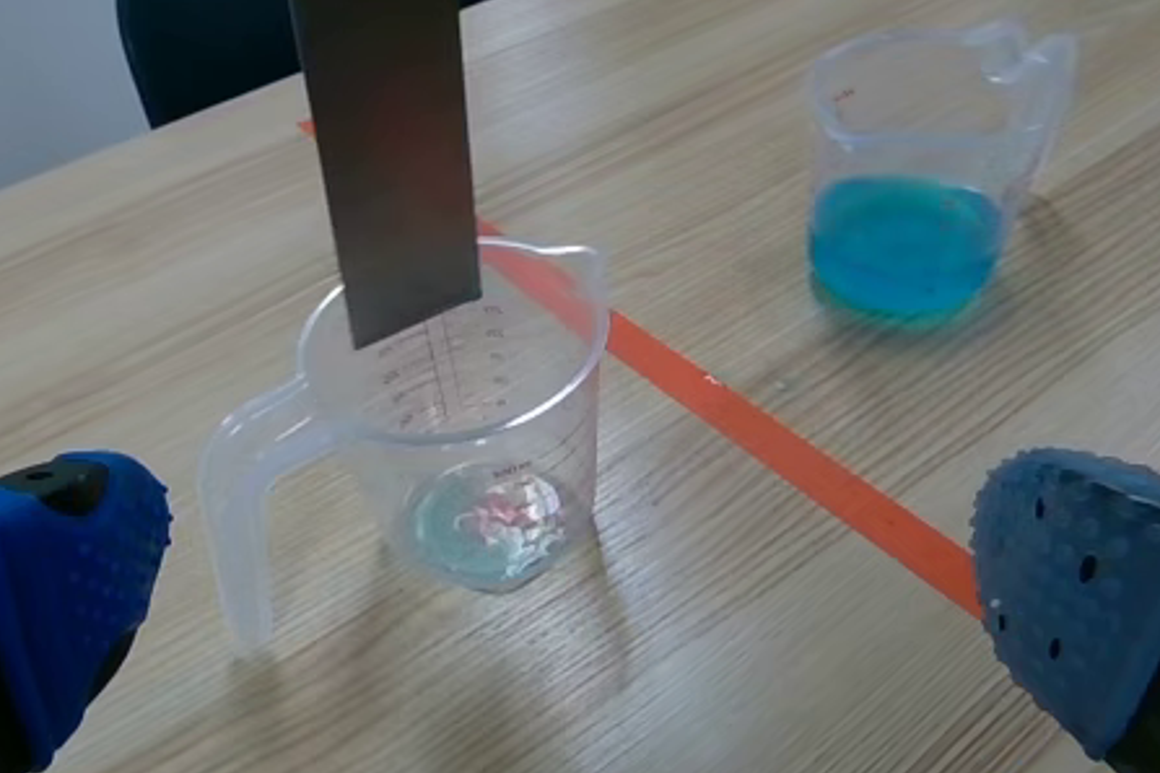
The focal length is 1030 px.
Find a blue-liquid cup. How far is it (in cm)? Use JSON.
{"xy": [925, 162], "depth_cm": 37.1}
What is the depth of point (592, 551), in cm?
35.2
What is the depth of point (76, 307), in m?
0.49
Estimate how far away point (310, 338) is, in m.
0.31
